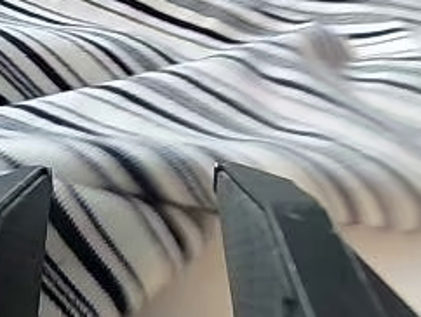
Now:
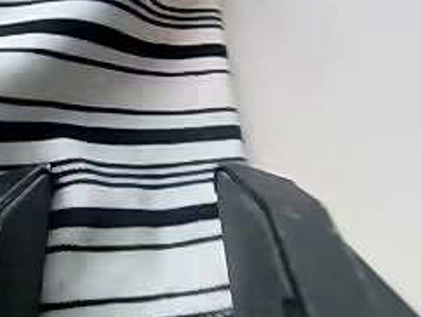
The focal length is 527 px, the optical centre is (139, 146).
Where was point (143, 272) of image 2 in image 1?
out of view
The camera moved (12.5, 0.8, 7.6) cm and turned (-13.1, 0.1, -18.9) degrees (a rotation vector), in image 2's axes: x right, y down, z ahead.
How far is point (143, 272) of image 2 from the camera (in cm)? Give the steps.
Same point in image 1: out of view, so can't triangulate
Depth ≈ 9.8 cm
